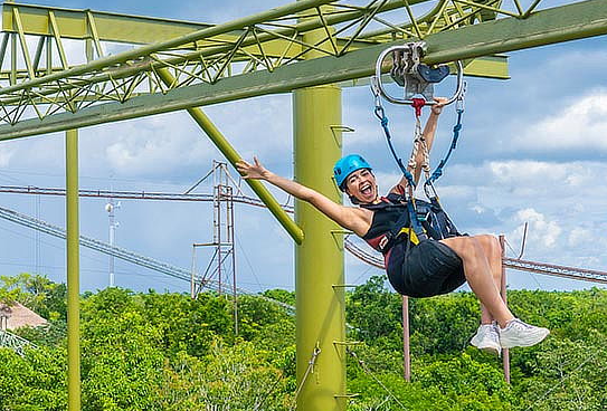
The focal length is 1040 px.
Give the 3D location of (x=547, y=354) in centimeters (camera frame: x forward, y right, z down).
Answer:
(2018, 473, 289)

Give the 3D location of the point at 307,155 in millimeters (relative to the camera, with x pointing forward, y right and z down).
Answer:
(8912, 38, -428)

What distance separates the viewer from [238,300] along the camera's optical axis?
31907mm

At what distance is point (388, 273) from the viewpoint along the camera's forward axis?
196 inches

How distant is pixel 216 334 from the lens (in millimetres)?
27688

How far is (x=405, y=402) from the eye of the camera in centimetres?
2047

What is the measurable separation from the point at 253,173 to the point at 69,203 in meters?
6.36

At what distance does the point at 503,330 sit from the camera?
15.4 ft

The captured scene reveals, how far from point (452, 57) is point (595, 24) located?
0.80 metres

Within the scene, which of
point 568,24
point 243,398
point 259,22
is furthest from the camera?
point 243,398

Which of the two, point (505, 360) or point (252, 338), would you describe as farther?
point (252, 338)

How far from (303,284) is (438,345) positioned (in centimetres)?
1950

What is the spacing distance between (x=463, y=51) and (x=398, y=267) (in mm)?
1319

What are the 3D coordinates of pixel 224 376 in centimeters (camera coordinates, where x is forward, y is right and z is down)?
(1701, -130, 281)

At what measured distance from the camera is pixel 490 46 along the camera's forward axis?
543cm

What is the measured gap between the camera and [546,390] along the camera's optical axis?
1895 cm

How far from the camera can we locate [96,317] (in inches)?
1120

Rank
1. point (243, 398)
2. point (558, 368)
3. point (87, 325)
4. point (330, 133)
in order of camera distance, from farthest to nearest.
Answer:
point (87, 325) → point (558, 368) → point (243, 398) → point (330, 133)

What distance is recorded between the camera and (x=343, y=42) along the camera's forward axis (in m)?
8.77

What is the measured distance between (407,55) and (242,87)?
6.03 feet

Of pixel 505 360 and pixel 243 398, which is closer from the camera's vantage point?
pixel 243 398

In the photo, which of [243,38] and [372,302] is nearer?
[243,38]

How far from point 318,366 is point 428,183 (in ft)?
14.4
